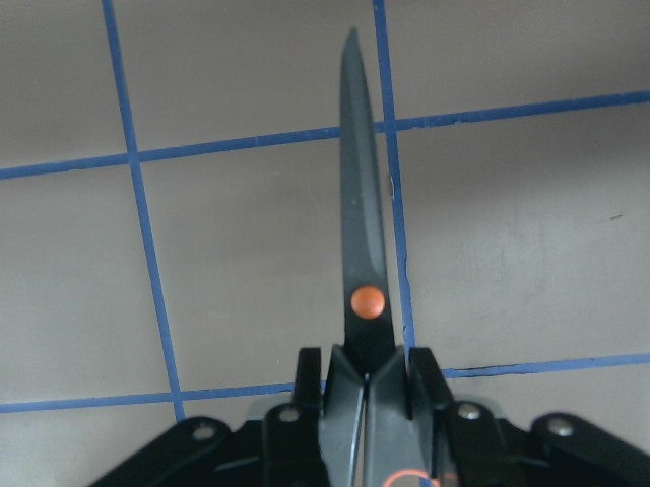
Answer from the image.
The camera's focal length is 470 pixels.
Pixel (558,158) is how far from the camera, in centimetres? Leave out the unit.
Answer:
41.9
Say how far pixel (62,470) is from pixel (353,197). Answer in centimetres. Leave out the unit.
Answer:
49.5
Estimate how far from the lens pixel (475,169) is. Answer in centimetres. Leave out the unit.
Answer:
42.4
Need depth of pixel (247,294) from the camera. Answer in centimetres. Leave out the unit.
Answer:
44.5
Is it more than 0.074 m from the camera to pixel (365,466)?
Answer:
Yes.
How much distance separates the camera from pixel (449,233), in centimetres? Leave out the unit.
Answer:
43.0
